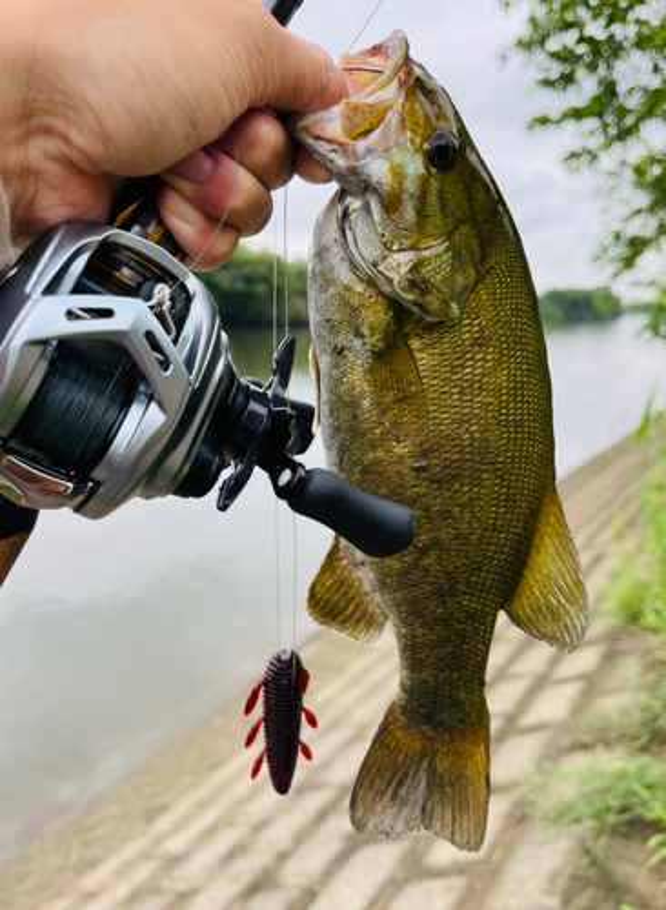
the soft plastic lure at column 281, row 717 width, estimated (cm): 2.7
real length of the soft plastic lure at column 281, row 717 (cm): 5.5
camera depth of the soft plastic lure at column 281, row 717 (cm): 38.6
